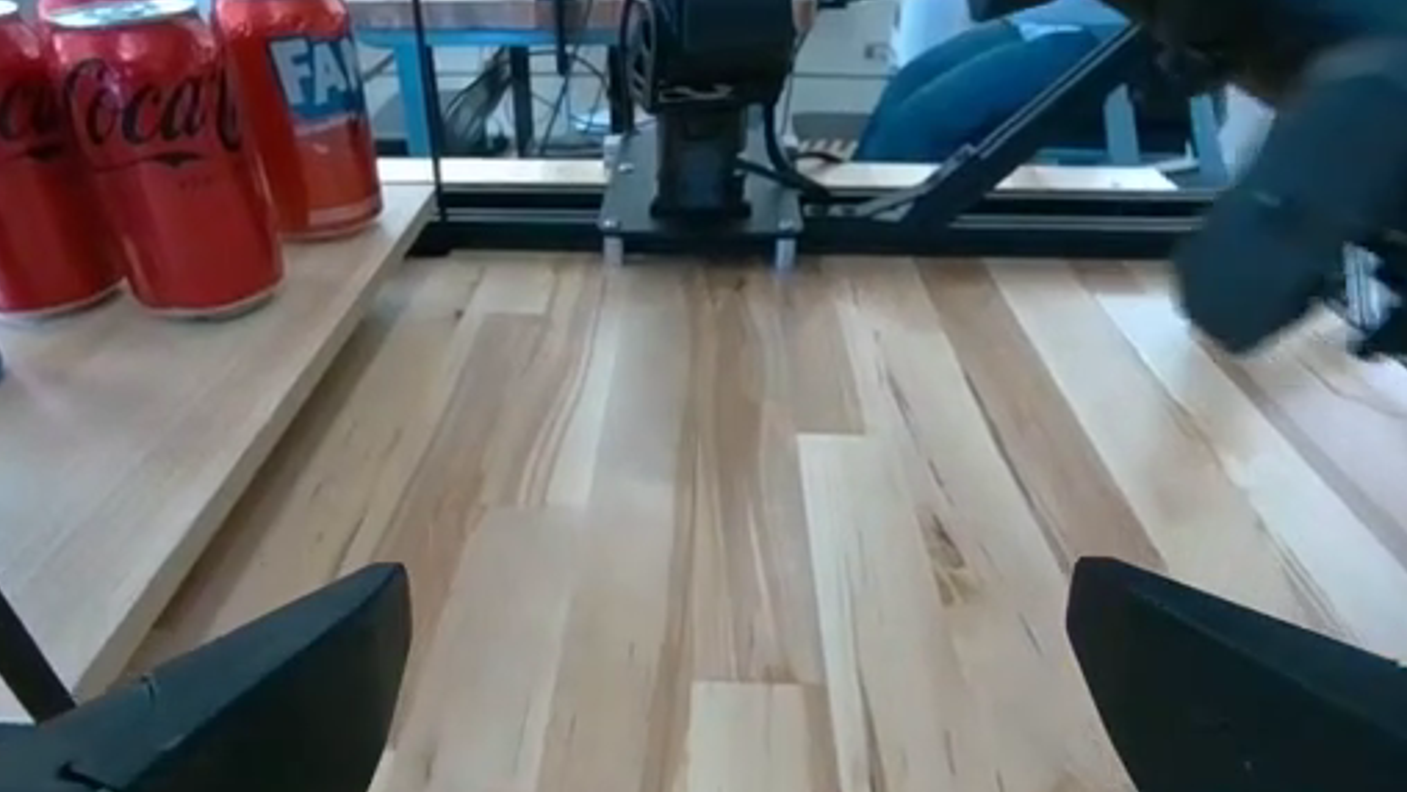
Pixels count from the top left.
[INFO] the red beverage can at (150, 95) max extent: 4.9in
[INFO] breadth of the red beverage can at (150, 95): 2.4in
